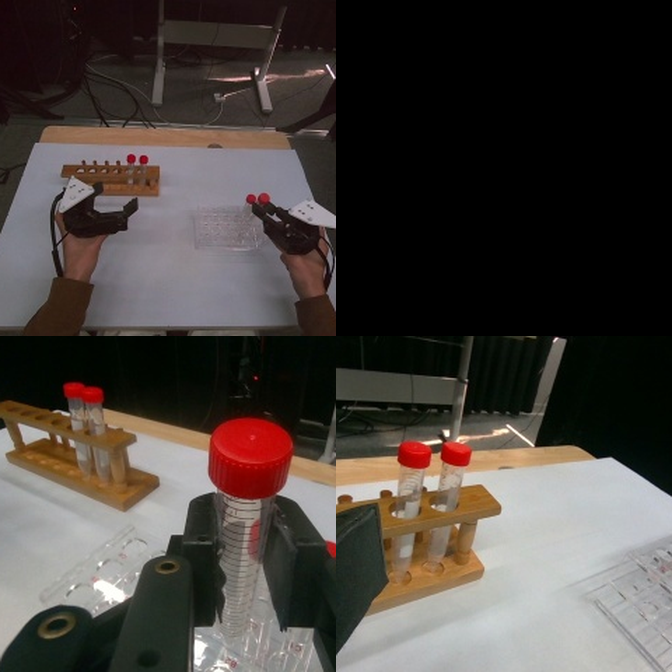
[request] what depth is the red cap at (251, 464) at
(Unit: millimeters)
[reply] approximately 57 millimetres
[request] Does the tray at (104, 578) fall at a range of less than 100 millimetres from the camera? Return a boolean.
[reply] false
[request] Along the camera's optical axis, how much farther is the point at (272, 383) than the point at (27, 496) (millimeters)?
[reply] approximately 1483 millimetres
[request] Depth estimate for the point at (65, 368), please. (Unit: millimeters)
[reply] approximately 1402 millimetres
[request] Less than 28 millimetres from the camera: is that where the point at (224, 481) is? Return a boolean.
[reply] false
